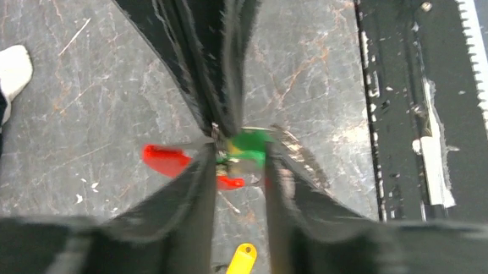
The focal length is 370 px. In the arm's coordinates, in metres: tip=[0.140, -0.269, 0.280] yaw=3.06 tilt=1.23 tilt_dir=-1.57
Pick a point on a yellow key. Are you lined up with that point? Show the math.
Yellow key: pixel (239, 268)
Going straight down, the gripper lands at: (239, 149)
Error right in the image ≈ -0.068 m
Error up in the image ≈ -0.069 m
Image right, in the arm's axes = (cos(yaw), sin(yaw)) = (cos(3.06), sin(3.06)) = (-0.997, 0.082)
Image up, in the arm's axes = (-sin(yaw), cos(yaw)) = (-0.082, -0.997)
Move = error right · image right + error up · image up = -0.068 · (-0.997, 0.082) + (-0.069) · (-0.082, -0.997) = (0.073, 0.063) m
Goal = tip + move = (0.140, -0.269) + (0.073, 0.063) = (0.213, -0.206) m
Distance to move = √(0.073² + 0.063²) = 0.096 m
Lined up (within 0.02 m)? 0.096 ≥ 0.02, so no
